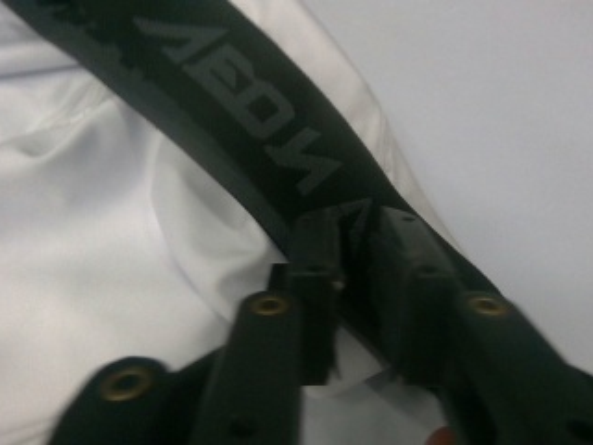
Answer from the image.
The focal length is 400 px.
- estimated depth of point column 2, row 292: 4.8in
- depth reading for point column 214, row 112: 4.9in
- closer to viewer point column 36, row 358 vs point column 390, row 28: Point column 36, row 358
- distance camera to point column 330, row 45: 6.4in
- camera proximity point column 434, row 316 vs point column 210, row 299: Point column 434, row 316
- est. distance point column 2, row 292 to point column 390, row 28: 6.8in
